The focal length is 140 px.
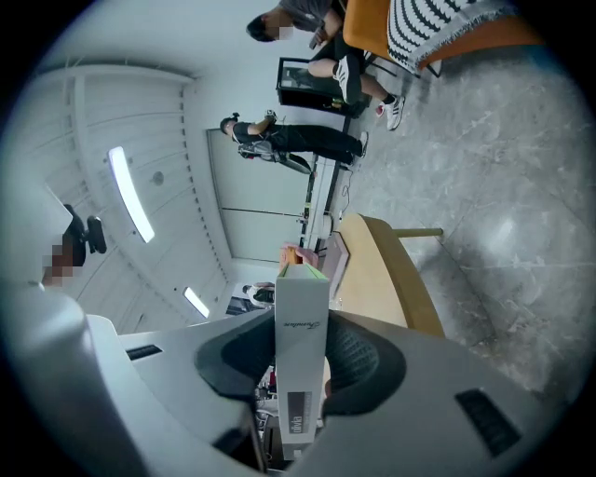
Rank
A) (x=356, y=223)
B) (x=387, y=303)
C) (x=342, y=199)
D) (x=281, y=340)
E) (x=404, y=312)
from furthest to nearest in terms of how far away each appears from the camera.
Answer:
(x=342, y=199) → (x=356, y=223) → (x=387, y=303) → (x=404, y=312) → (x=281, y=340)

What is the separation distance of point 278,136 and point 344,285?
1669 mm

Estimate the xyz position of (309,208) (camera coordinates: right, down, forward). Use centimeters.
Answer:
(18.5, -67.2, 298.4)

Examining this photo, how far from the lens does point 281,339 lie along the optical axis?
0.083 metres

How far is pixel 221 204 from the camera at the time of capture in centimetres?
324.8

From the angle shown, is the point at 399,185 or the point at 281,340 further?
the point at 399,185

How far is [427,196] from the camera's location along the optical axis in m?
0.564

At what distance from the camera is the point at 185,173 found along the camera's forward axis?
2.279 meters

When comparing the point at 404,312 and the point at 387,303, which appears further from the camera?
the point at 387,303

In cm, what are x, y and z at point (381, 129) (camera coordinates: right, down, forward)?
(74.8, -102.2, 101.2)

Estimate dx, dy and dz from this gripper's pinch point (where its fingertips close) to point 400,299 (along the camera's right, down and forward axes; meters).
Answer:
(0.177, 0.049, 0.094)

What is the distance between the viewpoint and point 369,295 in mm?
293

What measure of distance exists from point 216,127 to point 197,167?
3.082 feet

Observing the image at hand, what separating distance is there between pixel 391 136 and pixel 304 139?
936 mm

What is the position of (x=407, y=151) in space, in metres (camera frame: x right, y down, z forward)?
(0.699, -0.579, 0.705)

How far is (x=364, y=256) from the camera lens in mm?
342

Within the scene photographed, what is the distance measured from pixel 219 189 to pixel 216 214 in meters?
0.646

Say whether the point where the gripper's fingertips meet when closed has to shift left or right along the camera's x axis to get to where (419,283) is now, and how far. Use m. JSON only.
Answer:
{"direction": "right", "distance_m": 0.271}

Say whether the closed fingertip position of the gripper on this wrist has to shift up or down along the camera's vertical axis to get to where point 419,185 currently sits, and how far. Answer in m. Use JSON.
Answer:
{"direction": "up", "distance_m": 0.354}

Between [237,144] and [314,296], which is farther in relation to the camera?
[237,144]

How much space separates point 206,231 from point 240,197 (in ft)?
4.503

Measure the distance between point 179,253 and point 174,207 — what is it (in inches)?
38.20

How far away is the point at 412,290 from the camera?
8.97 inches

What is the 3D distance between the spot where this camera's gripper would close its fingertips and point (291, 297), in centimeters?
2.5

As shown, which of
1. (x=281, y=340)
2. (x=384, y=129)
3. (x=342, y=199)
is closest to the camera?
(x=281, y=340)

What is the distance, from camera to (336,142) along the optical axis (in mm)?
1426

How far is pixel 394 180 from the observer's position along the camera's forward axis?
86.7 centimetres
